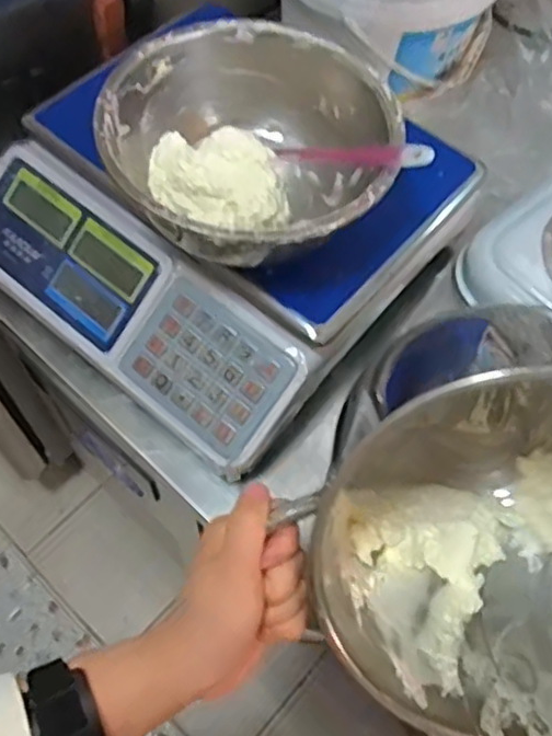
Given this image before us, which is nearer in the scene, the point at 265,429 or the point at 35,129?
the point at 265,429

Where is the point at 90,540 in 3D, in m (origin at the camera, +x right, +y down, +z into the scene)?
(-0.330, 0.306, 1.278)

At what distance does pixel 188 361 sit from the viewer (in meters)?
0.543

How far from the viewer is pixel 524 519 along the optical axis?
54.1 centimetres

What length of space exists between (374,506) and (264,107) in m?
0.327

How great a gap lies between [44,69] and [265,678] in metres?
0.996

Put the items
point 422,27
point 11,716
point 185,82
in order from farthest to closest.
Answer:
point 422,27
point 185,82
point 11,716

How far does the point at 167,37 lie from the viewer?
519 millimetres

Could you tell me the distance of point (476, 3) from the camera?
64.9cm

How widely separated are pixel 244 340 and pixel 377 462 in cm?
14.1

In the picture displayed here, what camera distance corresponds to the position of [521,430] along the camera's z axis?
550mm

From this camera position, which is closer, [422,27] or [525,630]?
[525,630]

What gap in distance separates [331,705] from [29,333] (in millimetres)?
861

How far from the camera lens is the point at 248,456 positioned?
20.84 inches

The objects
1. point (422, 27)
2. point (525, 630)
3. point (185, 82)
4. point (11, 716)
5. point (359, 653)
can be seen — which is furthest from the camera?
point (422, 27)

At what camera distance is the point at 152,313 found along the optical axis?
0.555 meters

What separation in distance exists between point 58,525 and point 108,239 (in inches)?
33.20

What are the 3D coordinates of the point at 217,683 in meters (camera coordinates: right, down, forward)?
(-0.031, 0.168, 0.385)

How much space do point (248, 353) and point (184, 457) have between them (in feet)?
0.331

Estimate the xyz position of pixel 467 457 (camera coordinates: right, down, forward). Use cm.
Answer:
(15.0, 7.0, 56.0)

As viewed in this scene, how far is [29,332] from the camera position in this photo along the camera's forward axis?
2.132 feet

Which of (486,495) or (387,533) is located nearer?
(387,533)

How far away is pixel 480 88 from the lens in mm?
751
